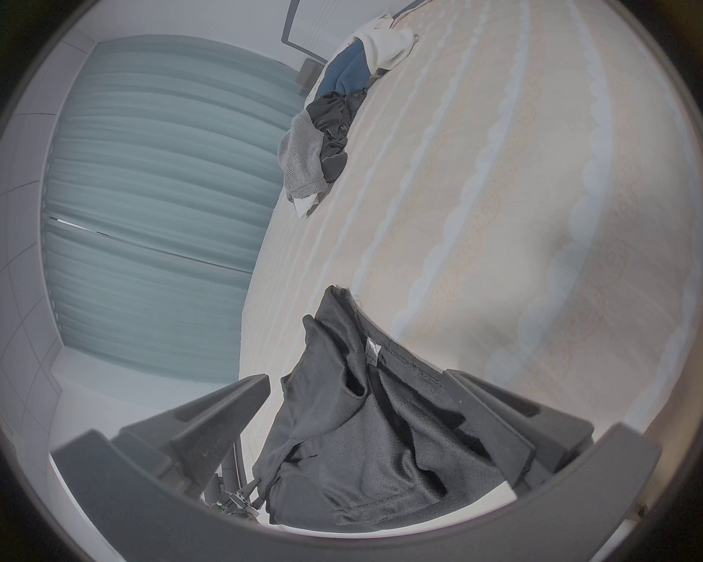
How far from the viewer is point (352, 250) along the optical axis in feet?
0.743

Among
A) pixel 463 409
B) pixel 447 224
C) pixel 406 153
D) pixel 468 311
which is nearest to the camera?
pixel 463 409

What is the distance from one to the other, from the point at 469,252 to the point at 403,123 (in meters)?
0.203

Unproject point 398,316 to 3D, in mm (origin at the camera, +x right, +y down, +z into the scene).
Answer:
(38, 28, 149)

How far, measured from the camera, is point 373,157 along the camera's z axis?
0.236 metres

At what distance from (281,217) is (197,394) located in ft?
7.629

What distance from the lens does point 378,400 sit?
4.92 inches

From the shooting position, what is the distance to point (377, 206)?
0.671 feet

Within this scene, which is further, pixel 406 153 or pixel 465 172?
pixel 406 153

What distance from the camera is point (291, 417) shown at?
220 mm

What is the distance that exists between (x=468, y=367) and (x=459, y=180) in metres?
0.131

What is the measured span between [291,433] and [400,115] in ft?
1.482

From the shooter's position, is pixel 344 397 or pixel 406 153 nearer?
pixel 344 397

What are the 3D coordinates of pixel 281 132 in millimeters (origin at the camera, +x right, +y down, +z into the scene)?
(-525, -1109, 1149)

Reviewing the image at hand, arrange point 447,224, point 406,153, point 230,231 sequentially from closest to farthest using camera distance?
point 447,224
point 406,153
point 230,231

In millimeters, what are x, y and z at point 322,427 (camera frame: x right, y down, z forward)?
(-28, 142, 156)

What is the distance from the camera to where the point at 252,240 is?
143.2 cm

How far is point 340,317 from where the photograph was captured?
0.619 feet

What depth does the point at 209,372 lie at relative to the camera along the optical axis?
1.788 m

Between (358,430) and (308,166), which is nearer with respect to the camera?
(358,430)

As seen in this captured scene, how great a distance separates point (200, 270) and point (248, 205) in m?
0.693

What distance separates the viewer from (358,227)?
0.748ft

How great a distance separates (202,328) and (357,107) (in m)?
2.112
